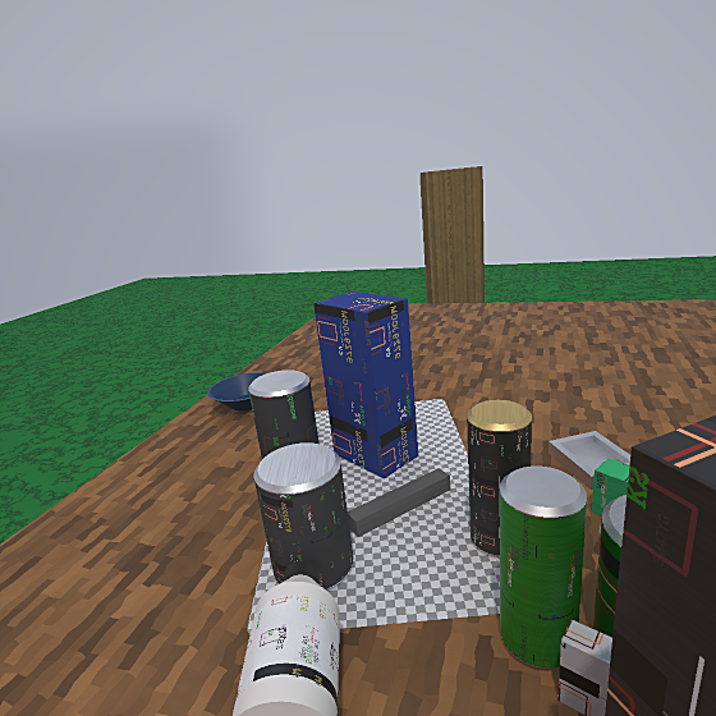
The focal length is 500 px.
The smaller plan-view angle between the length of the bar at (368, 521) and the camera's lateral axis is 32°.
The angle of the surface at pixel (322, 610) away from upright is 43°.
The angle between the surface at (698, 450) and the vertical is 90°.
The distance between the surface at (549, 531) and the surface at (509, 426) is 11.0 cm.
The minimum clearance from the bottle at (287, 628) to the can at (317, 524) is 0.7 cm.
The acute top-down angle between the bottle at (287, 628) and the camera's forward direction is 2°.
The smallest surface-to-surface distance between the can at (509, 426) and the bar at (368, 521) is 6.0 cm.
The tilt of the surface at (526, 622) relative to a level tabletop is 90°.
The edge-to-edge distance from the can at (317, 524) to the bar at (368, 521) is 1.5 cm.
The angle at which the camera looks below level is 20°.
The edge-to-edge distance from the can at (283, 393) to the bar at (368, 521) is 12.2 cm.
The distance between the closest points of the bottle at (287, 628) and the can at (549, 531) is 11.7 cm.
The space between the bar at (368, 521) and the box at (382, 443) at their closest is 4.5 cm.
